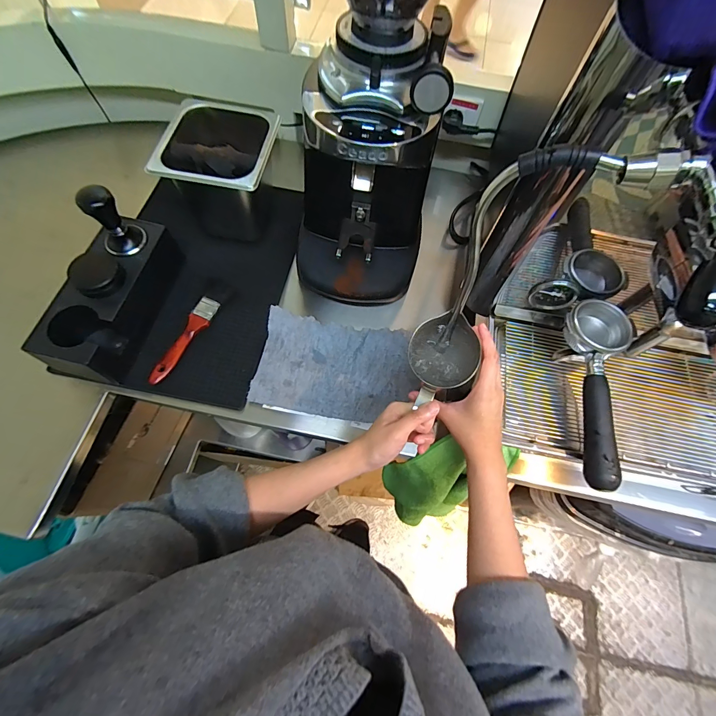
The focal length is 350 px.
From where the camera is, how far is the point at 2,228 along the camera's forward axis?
0.783 m

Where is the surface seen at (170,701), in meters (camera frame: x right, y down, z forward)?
(-0.075, 0.137, 0.142)

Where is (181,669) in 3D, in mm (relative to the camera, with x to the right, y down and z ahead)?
(-75, 133, 151)

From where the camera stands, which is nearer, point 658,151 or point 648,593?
point 658,151

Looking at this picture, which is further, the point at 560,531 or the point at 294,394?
the point at 560,531

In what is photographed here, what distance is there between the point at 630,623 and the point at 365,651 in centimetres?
143.4

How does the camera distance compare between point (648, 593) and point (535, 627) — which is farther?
point (648, 593)

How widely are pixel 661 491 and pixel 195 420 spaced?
3.324 feet

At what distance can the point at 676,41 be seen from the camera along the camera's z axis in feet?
0.693

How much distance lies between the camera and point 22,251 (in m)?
0.837

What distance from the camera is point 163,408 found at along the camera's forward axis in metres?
0.776

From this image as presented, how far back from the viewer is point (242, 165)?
53.4cm

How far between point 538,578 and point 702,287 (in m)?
1.304

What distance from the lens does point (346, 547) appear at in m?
0.330

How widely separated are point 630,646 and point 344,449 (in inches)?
54.85

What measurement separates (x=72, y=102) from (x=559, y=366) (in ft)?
3.498

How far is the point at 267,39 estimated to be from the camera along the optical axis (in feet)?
1.939

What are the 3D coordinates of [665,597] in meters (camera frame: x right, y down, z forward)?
(1.009, 0.784, 1.163)

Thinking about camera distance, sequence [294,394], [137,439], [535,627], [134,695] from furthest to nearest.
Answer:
[137,439]
[294,394]
[535,627]
[134,695]

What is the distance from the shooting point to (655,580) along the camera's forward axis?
1178 mm

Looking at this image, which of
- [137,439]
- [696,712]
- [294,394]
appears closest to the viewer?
[294,394]

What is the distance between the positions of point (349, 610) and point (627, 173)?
366mm

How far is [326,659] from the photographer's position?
17.6 cm
